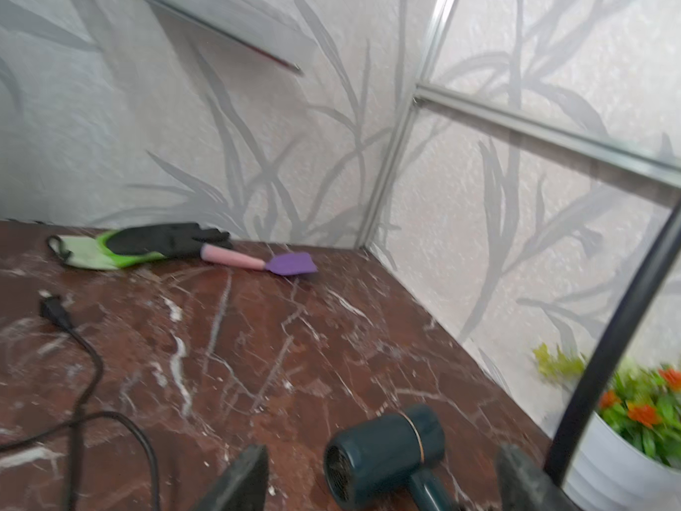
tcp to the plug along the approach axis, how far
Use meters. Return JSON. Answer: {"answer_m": 0.241}
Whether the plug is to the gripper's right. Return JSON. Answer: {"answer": false}
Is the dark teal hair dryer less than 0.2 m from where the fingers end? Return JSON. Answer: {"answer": false}
